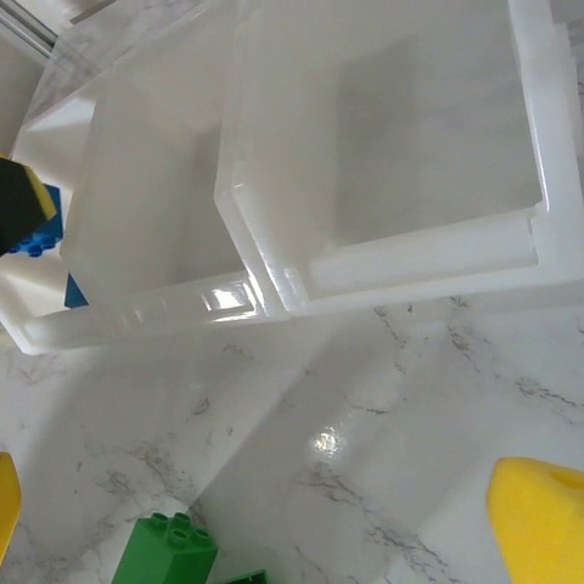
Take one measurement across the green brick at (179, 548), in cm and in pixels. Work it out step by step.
Physical size ≈ 4.5 cm
Endpoints: (125, 548), (217, 548)
Size in pixels = 217 − 125 = 92 px
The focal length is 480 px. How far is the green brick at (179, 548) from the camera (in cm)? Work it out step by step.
Depth = focal length × physical size / size in pixels = 480 × 4.5 / 92 = 23.5 cm
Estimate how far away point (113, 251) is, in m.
0.289
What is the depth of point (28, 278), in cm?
36.8
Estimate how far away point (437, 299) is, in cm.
21.6
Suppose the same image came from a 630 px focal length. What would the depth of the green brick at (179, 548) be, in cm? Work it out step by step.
Depth = focal length × physical size / size in pixels = 630 × 4.5 / 92 = 30.8 cm
